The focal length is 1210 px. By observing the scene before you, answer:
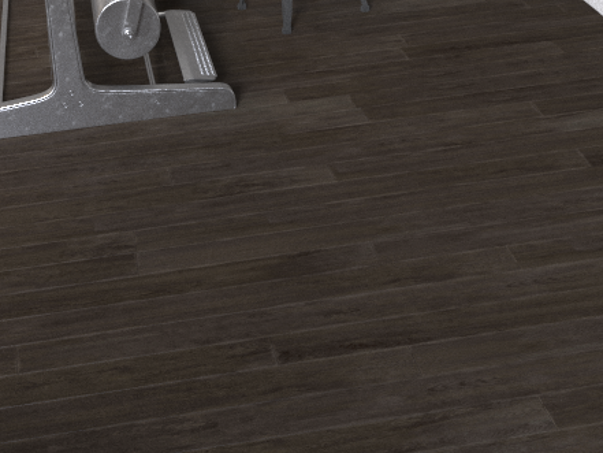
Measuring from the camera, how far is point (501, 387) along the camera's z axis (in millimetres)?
2454

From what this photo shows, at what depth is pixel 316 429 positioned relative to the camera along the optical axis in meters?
2.37

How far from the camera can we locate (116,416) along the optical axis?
2.43 m

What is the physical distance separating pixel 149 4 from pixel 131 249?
3.06 feet

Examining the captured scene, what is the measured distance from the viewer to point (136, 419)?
242 centimetres

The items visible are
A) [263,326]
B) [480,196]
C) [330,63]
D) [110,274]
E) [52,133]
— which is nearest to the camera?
[263,326]

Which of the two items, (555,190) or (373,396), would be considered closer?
(373,396)

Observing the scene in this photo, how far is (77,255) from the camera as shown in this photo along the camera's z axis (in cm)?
298

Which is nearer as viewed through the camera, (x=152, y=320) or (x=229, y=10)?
(x=152, y=320)

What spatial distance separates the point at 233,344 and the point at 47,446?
470 millimetres

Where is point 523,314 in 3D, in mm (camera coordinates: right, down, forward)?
(481, 189, 2670)

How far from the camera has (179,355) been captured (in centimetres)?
260

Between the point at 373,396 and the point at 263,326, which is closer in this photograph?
the point at 373,396

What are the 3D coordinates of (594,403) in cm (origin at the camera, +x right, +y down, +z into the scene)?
(57, 34, 240)

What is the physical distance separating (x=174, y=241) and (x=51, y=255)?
0.31 m

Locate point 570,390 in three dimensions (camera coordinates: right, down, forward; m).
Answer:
(0.53, 0.32, 2.44)

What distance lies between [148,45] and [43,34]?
2.83 feet

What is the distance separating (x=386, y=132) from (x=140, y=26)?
0.81 m

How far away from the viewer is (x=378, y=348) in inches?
102

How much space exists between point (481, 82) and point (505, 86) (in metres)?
0.08

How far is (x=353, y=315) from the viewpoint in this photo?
2.69 meters

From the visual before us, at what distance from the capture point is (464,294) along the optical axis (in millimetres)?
2745

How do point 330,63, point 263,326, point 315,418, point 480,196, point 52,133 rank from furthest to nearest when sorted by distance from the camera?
point 330,63 > point 52,133 > point 480,196 > point 263,326 > point 315,418
